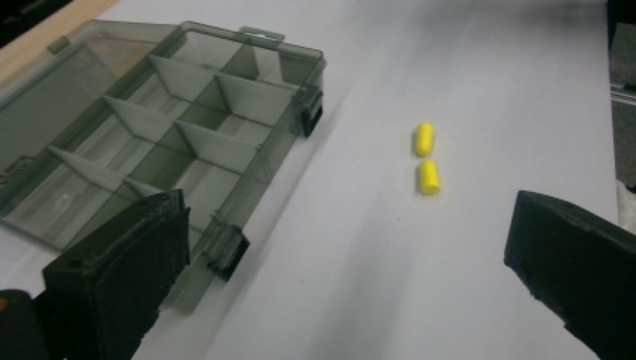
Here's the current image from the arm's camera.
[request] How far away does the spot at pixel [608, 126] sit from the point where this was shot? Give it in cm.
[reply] 25.2 cm
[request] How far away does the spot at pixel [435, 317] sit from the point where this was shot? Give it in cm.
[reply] 18.5 cm
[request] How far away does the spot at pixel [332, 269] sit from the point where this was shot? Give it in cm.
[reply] 20.1 cm
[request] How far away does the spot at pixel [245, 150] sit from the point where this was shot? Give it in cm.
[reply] 20.7 cm
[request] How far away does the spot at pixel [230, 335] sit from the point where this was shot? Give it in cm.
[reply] 18.3 cm
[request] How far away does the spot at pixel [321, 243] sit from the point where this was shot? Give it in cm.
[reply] 21.0 cm
